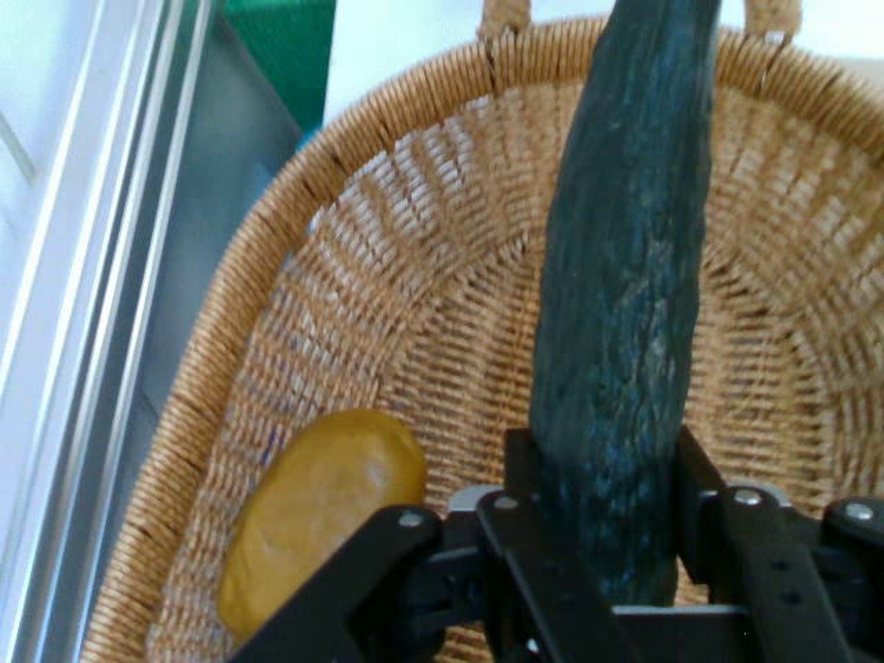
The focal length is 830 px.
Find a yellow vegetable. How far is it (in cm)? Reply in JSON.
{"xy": [354, 463], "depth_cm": 28.2}
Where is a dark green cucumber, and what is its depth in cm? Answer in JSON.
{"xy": [627, 227], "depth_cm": 15.2}
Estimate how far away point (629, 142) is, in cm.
15.2
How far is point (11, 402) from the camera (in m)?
0.437
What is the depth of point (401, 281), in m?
0.352
